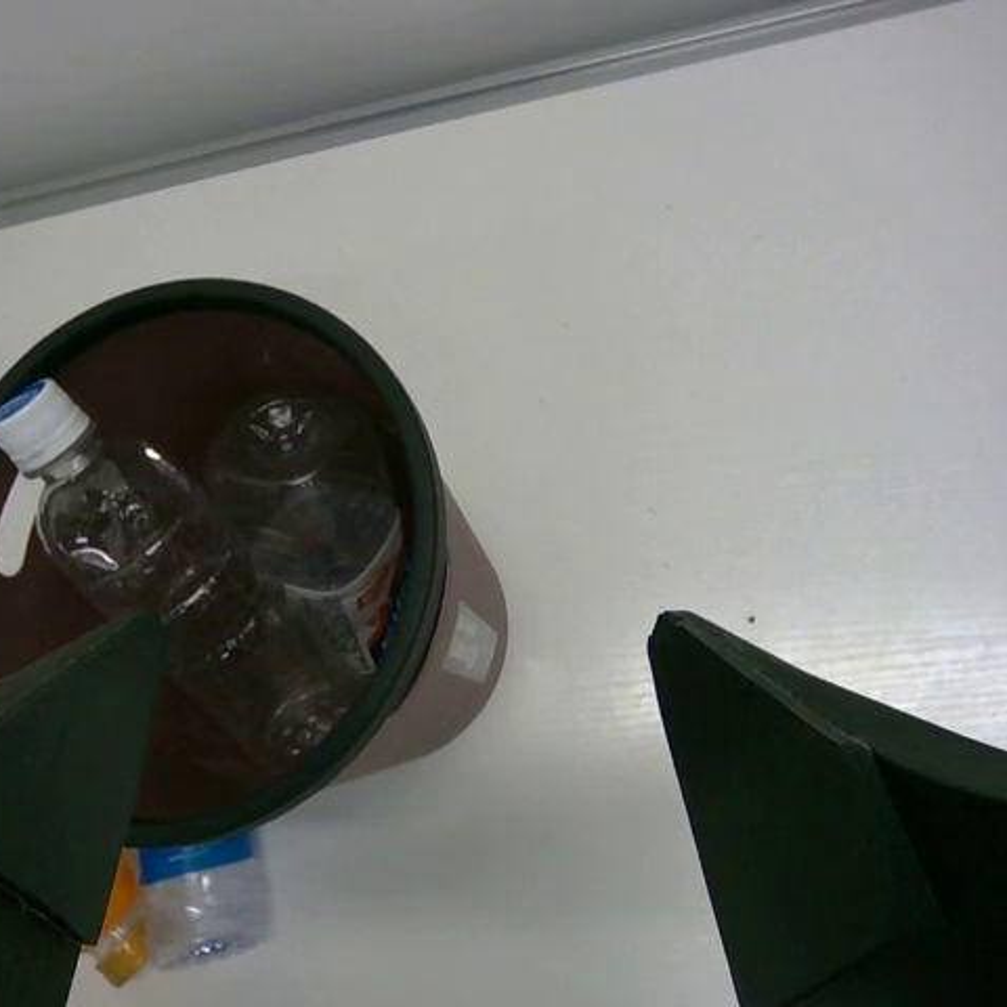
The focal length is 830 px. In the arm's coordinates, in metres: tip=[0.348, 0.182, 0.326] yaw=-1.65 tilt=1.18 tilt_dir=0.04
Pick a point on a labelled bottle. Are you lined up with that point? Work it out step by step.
Labelled bottle: at (301, 477)
Spot straight below the gripper: (587, 730)
Offset right in the picture ≈ -0.090 m
Offset up in the picture ≈ 0.092 m
Picture right, in the arm's axes = (cos(yaw), sin(yaw)) = (cos(-1.65), sin(-1.65)) = (-0.079, -0.997)
Picture up, in the arm's axes = (-sin(yaw), cos(yaw)) = (0.997, -0.079)
Move = offset right × picture right + offset up × picture up = -0.090 × (-0.079, -0.997) + 0.092 × (0.997, -0.079) = (0.099, 0.082) m
Target = tip + move = (0.348, 0.182) + (0.099, 0.082) = (0.447, 0.264) m
Length of the move = √(0.099² + 0.082²) = 0.129 m
Lined up (within 0.02 m)? 0.129 ≥ 0.02, so no
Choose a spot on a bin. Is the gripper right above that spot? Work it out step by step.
Bin: at (164, 357)
Spot straight below the gripper: (587, 730)
Offset right in the picture ≈ -0.133 m
Offset up in the picture ≈ 0.134 m
Picture right, in the arm's axes = (cos(yaw), sin(yaw)) = (cos(-1.65), sin(-1.65)) = (-0.079, -0.997)
Picture up, in the arm's axes = (-sin(yaw), cos(yaw)) = (0.997, -0.079)
Move = offset right × picture right + offset up × picture up = -0.133 × (-0.079, -0.997) + 0.134 × (0.997, -0.079) = (0.144, 0.122) m
Target = tip + move = (0.348, 0.182) + (0.144, 0.122) = (0.492, 0.304) m
Length of the move = √(0.144² + 0.122²) = 0.189 m
Lined up (within 0.02 m)? 0.189 ≥ 0.02, so no
